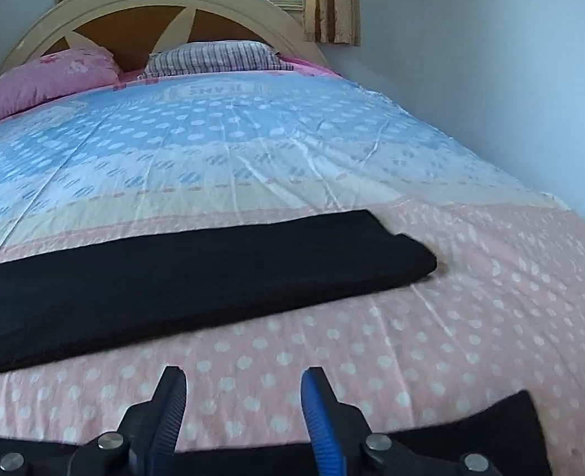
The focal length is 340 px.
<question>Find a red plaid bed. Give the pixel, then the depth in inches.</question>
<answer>No red plaid bed in view.</answer>
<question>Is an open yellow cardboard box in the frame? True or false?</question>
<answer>False.</answer>
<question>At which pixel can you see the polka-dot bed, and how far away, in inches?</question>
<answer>(488, 305), 9.9 inches</answer>
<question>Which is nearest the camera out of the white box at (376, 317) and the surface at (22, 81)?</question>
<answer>White box not visible.</answer>
